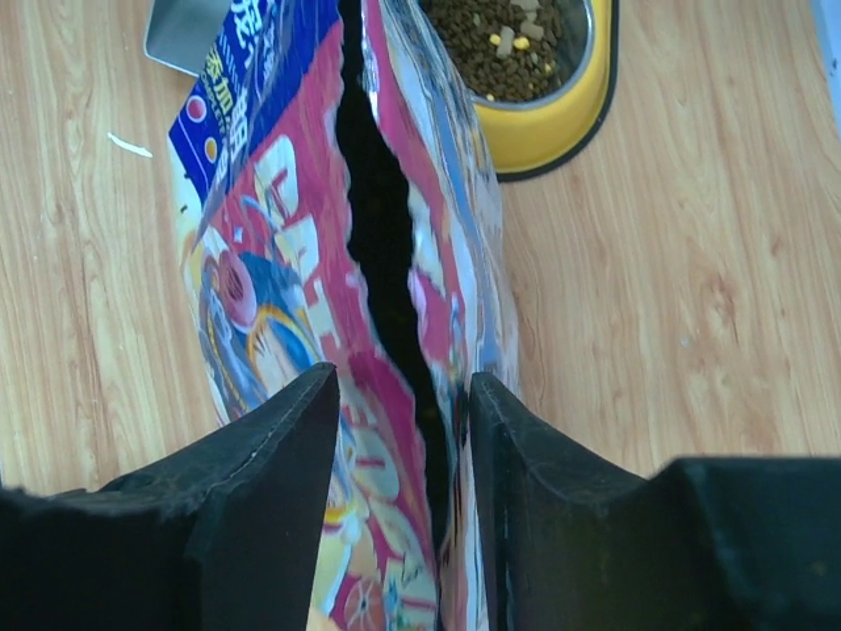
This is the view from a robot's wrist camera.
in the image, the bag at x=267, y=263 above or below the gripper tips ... Above.
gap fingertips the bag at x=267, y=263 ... 7 cm.
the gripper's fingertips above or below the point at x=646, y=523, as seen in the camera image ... Above.
